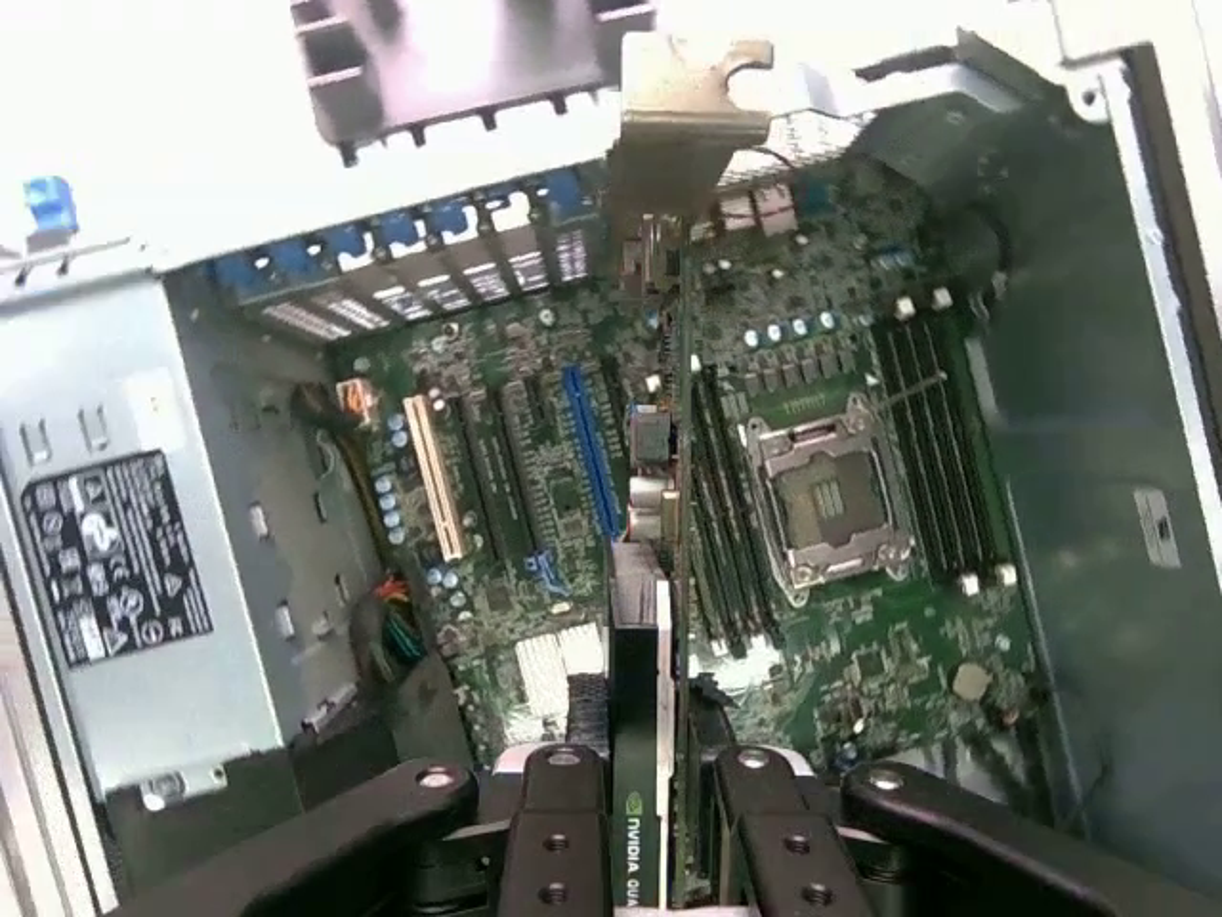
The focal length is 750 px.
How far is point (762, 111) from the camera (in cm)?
11.6
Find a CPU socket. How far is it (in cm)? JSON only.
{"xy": [825, 472], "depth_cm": 39.7}
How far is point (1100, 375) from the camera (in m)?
0.295
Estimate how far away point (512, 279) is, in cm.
36.0
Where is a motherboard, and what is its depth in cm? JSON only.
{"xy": [854, 625], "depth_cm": 40.1}
